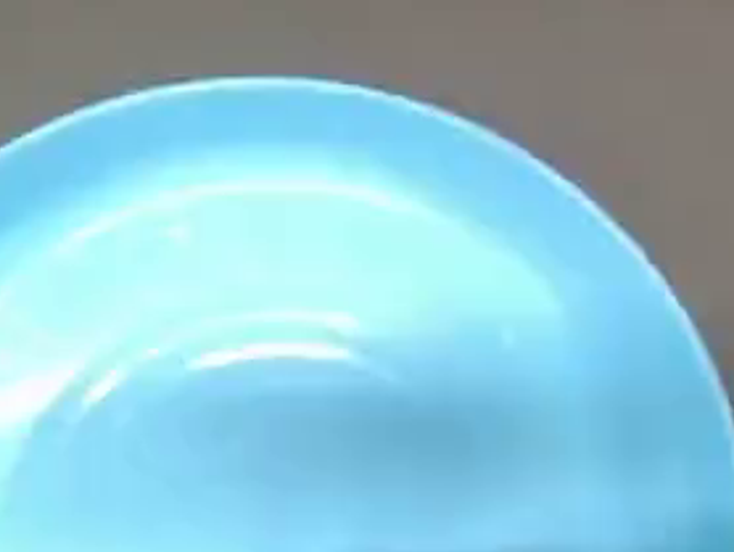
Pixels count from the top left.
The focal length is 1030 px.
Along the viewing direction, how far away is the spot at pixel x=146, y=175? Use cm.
The range from the camera to the spot at pixel x=146, y=175 is 20.4 centimetres.
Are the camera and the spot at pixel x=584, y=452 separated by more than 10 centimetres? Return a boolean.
True
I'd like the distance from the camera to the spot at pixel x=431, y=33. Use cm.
Along the camera's viewing axis, the spot at pixel x=431, y=33 is 21.9 centimetres out.
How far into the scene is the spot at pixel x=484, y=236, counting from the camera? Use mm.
The camera is separated from the spot at pixel x=484, y=236 by 208 millimetres.
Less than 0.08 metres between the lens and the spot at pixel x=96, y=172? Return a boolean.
False
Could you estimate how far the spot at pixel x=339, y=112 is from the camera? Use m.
The distance from the camera to the spot at pixel x=339, y=112 is 0.200 metres.
